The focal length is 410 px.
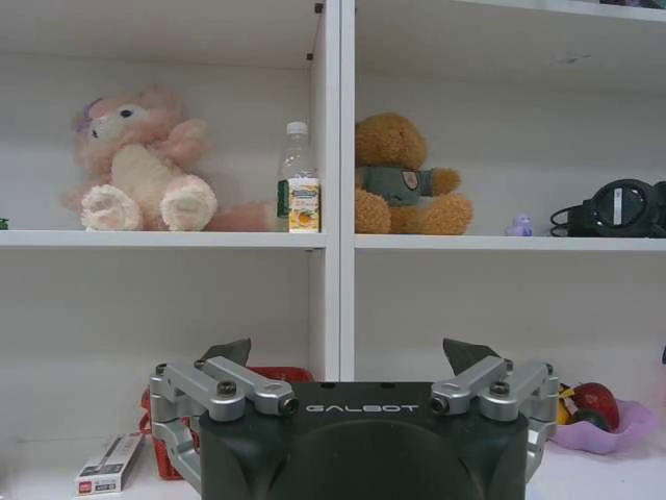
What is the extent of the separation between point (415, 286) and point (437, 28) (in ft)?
1.454

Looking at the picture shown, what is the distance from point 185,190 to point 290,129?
19.7 cm

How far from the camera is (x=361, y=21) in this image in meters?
0.607

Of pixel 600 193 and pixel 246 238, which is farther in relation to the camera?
pixel 600 193

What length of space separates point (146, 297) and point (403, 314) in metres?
0.472

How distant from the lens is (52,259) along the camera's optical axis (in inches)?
27.54

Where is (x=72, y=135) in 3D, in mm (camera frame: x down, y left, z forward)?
(-206, 449, 709)

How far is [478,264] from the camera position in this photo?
80.5 cm

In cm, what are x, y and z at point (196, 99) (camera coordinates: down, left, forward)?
(-27.9, 24.0, 73.7)

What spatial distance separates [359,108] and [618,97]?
566 mm

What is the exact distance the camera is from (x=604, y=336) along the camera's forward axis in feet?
2.770

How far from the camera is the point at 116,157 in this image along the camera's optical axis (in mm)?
626

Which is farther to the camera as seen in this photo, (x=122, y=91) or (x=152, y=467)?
(x=122, y=91)

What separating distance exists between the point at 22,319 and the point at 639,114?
50.08 inches

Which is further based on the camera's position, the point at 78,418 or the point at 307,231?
the point at 78,418

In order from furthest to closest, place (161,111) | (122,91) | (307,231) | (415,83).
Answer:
(415,83) > (122,91) > (161,111) > (307,231)

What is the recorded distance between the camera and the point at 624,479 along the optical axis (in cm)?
57.7

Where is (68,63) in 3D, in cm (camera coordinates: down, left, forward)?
(-33.4, 45.7, 70.8)

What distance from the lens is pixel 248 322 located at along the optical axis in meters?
0.744

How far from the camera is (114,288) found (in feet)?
2.337

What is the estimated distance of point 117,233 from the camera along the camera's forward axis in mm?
492

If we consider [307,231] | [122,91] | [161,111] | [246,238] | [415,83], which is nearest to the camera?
[246,238]

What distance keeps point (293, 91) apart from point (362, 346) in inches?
19.58
